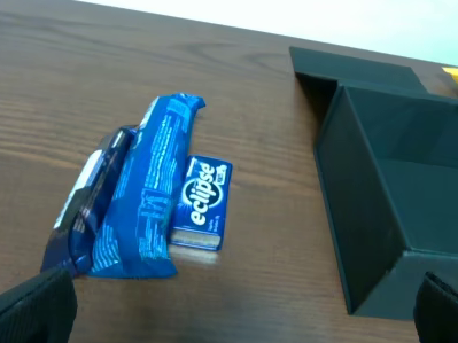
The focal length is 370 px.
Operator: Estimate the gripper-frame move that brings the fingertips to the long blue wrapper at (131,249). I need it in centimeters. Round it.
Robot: 7 centimeters left / 8 centimeters down / 11 centimeters forward
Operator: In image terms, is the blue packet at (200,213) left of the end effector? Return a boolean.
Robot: true
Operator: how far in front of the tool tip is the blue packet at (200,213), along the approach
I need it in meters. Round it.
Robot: 0.16 meters
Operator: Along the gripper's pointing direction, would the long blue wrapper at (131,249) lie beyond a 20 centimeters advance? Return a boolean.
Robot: false
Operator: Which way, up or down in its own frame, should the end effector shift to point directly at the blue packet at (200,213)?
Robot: down
